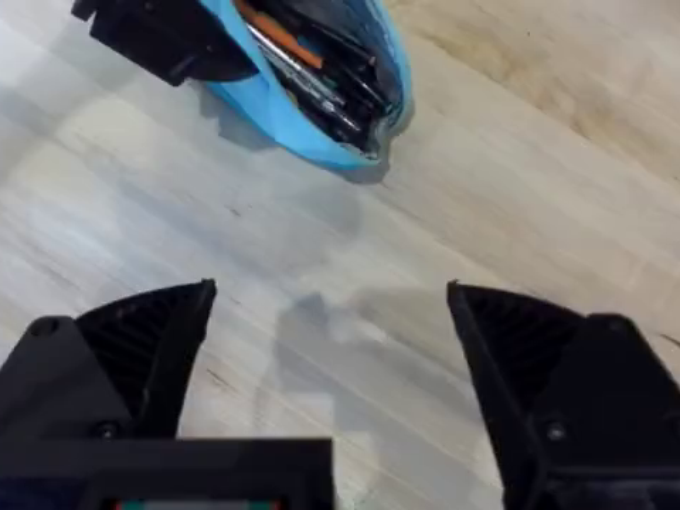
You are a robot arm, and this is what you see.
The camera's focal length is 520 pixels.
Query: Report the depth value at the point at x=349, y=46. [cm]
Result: 39.6 centimeters
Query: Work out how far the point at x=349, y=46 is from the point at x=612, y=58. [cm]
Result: 22.6 centimeters
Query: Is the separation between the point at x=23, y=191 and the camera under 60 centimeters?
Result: Yes
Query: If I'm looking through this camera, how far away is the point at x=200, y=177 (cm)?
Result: 44.1 centimeters
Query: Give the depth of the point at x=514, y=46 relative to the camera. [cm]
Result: 44.0 centimeters
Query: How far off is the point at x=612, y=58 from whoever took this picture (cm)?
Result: 43.9 centimeters
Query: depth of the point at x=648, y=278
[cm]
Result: 43.3 centimeters
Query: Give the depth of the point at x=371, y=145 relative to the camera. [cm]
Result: 40.4 centimeters
